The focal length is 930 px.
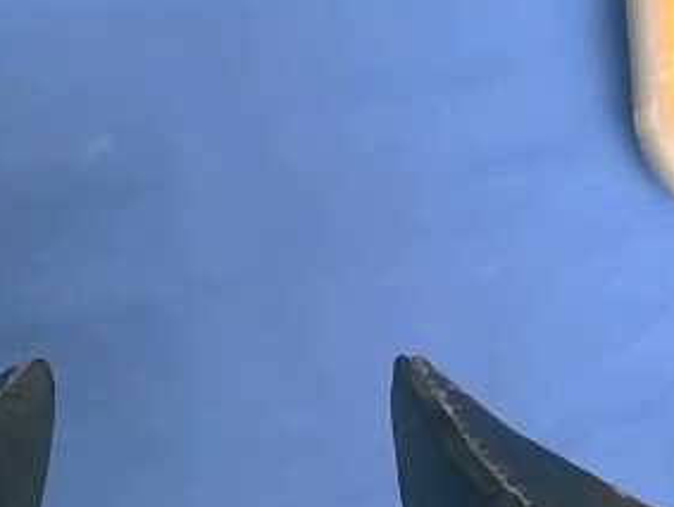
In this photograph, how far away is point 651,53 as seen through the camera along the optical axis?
0.271 metres

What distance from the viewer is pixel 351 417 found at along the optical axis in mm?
246

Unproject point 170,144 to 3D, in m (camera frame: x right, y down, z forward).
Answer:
(-0.038, -0.025, 0.210)

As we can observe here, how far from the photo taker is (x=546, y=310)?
275mm

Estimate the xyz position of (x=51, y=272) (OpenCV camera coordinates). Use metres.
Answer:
(-0.062, 0.004, 0.200)

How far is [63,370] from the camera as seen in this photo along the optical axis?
0.669ft

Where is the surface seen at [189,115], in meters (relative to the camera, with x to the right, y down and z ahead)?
(-0.034, -0.032, 0.212)

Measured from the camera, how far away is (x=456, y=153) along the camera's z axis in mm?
252

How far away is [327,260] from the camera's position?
0.773 feet

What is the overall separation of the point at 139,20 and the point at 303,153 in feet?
0.170

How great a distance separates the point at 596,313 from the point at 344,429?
3.56 inches

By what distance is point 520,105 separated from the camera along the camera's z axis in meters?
0.260

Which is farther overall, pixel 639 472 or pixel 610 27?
pixel 639 472

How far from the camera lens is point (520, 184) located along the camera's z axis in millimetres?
264

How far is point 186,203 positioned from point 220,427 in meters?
0.056

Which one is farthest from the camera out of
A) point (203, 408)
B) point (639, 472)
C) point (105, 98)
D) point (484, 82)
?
point (639, 472)

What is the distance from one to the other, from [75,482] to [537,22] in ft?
0.561

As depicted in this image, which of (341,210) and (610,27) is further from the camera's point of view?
(610,27)

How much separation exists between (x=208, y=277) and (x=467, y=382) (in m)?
0.085

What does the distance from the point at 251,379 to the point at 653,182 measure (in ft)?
0.469

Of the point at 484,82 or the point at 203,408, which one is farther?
the point at 484,82

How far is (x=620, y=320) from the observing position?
290 millimetres

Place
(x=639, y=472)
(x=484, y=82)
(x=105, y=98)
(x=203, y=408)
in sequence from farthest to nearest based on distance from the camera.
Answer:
1. (x=639, y=472)
2. (x=484, y=82)
3. (x=203, y=408)
4. (x=105, y=98)
